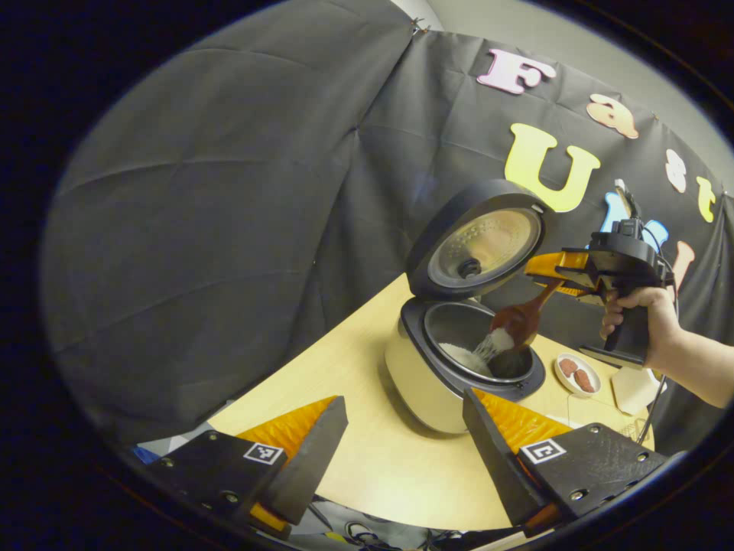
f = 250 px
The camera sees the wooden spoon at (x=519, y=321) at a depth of 13in.
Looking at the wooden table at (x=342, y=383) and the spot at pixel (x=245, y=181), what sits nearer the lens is the wooden table at (x=342, y=383).
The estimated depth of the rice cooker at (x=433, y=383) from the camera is 11in.
